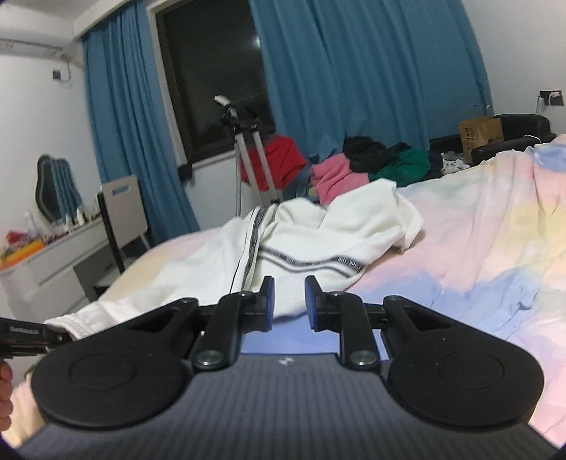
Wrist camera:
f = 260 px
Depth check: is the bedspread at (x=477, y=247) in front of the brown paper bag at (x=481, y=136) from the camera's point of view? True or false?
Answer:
True.
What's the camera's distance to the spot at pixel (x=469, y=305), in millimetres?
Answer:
244 millimetres.
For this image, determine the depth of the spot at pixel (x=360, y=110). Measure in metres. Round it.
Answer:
1.40 metres.
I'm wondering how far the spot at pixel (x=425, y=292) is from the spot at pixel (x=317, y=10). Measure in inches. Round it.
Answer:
65 inches.
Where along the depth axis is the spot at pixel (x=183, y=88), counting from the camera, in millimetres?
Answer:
1571 millimetres.
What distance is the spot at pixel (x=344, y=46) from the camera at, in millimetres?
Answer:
1271 millimetres.
